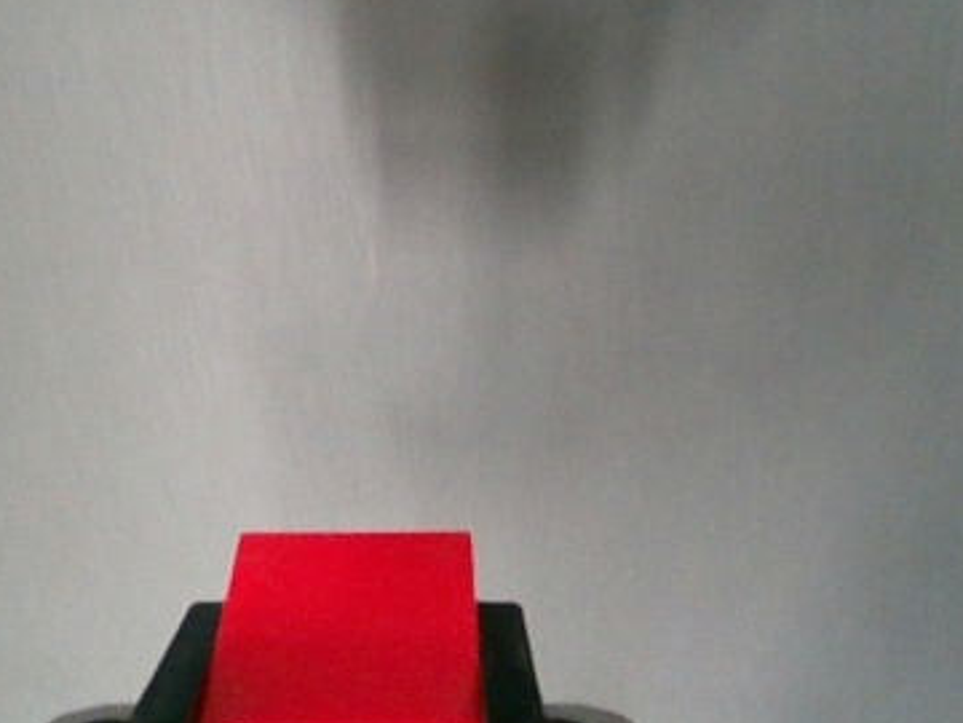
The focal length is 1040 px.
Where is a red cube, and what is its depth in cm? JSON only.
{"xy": [343, 702], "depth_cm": 12.6}
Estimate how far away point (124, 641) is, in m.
0.280
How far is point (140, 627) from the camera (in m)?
0.276
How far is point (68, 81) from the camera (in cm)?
18.6
